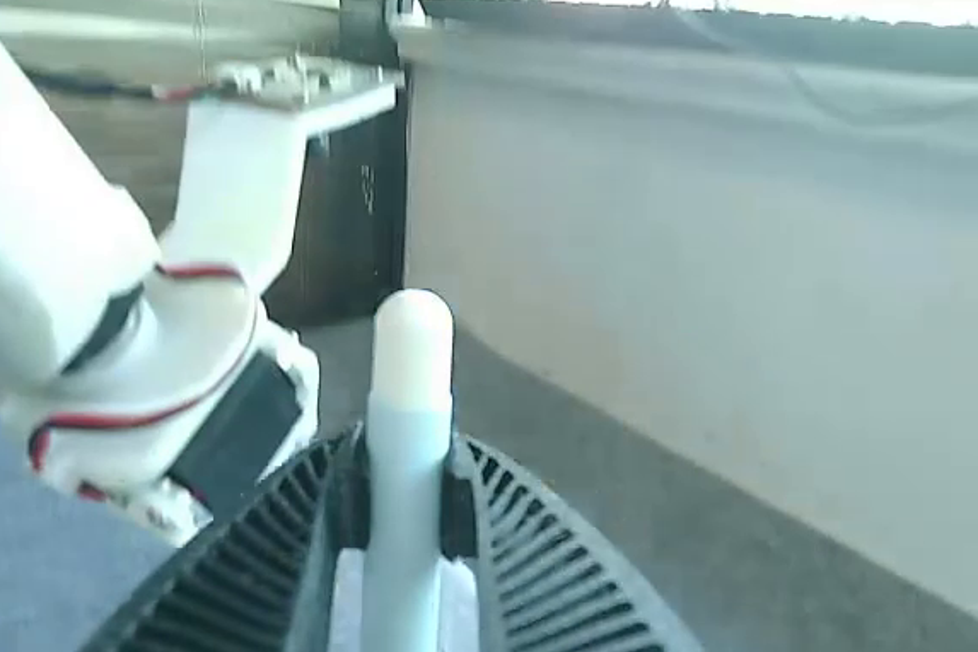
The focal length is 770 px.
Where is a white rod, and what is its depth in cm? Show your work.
Location: (415, 328)
Opposite edges: (371, 500), (440, 502)
Size in pixels = √((440 − 371)² + (502 − 500)²) = 69 px
True size ≈ 1.1 cm
Depth = focal length × true size ÷ size in pixels = 770 × 1.1 ÷ 69 = 12.3 cm
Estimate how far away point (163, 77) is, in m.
0.630
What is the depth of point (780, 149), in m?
0.476
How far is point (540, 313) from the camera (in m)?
0.698
